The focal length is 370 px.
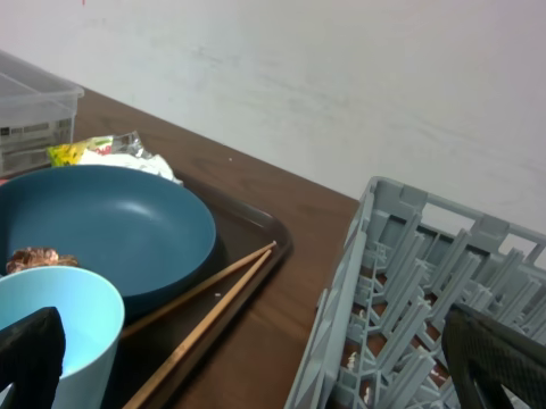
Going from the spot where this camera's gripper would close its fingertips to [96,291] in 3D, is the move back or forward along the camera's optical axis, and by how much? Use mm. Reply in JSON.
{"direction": "forward", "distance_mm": 117}

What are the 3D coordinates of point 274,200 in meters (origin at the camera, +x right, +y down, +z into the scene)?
(0.002, -0.006, 0.552)

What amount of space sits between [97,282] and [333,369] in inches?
5.57

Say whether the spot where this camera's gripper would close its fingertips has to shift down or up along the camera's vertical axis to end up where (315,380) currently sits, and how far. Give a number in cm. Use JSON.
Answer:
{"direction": "down", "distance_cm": 5.4}

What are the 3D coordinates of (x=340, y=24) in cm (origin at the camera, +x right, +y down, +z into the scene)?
(9.9, -26.6, 54.7)

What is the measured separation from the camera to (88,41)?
722mm

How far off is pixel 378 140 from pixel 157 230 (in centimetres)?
37.0

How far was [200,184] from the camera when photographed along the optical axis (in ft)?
1.647

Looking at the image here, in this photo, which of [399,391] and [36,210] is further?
[36,210]

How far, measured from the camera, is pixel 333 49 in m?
0.562

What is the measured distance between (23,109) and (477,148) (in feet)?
1.927

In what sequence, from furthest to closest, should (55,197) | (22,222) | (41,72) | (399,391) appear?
(41,72)
(55,197)
(22,222)
(399,391)

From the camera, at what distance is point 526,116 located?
505mm

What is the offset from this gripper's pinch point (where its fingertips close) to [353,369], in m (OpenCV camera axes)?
(0.070, 0.101, 0.209)

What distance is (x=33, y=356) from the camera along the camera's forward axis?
3.19 inches

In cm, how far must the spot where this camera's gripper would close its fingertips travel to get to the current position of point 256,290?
28.3

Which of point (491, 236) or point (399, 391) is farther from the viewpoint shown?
point (491, 236)

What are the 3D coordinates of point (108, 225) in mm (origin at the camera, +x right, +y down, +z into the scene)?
(-176, 23, 387)

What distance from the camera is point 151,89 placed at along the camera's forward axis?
706 mm

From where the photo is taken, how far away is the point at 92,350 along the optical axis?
0.213m

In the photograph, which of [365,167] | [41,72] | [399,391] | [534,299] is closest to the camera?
[399,391]

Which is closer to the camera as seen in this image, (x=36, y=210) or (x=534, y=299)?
(x=36, y=210)

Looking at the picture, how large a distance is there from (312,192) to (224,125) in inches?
8.21

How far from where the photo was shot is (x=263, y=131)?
0.651 metres

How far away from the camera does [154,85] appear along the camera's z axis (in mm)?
702

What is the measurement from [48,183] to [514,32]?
58.1cm
